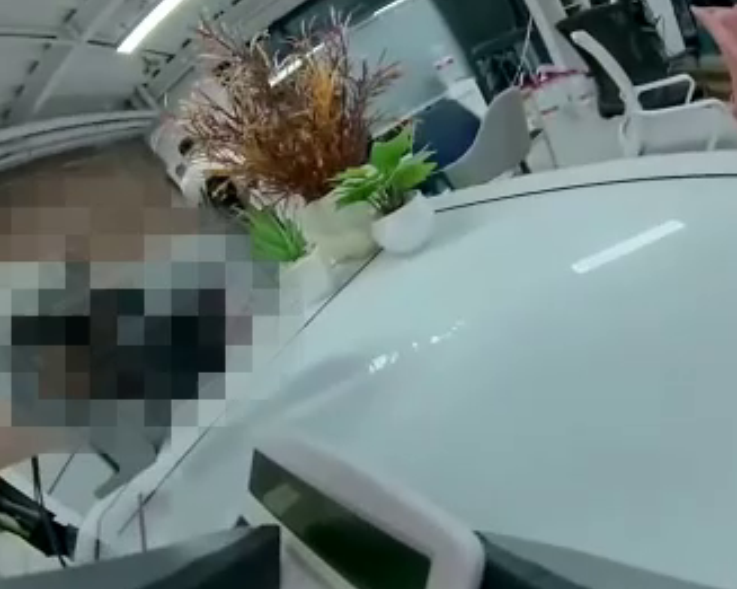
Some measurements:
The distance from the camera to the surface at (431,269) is 27.8 cm.
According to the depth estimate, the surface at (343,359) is 23.9 cm from the camera.
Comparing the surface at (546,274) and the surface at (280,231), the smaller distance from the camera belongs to the surface at (546,274).
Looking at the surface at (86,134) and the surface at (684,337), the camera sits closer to the surface at (684,337).
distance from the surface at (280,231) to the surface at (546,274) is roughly 25.9 cm
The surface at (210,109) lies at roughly 29.1 cm from the camera.
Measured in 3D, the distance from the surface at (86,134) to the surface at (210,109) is 425.0 cm.
